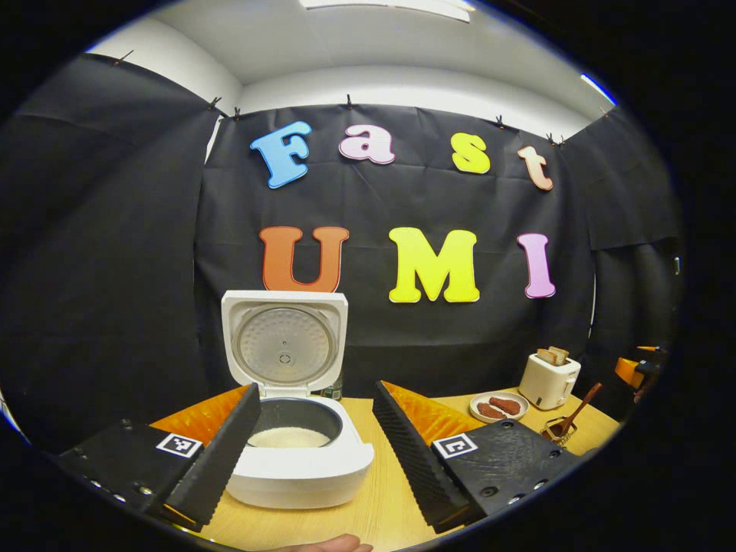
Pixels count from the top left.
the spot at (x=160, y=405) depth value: 0.484m
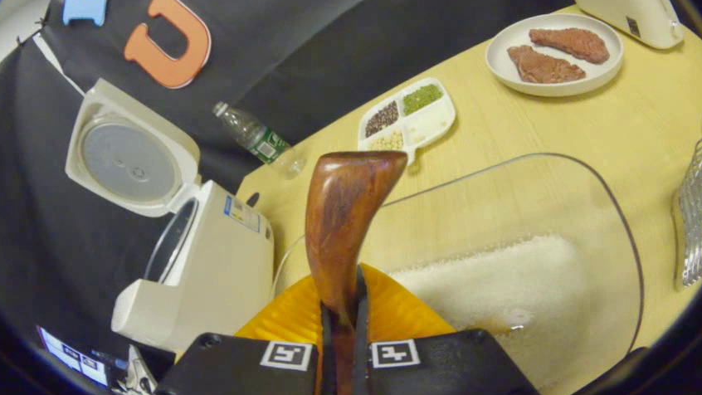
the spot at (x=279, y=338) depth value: 0.081m
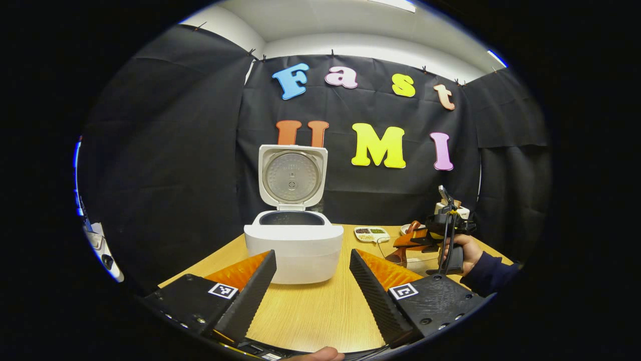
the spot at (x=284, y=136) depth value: 0.894m
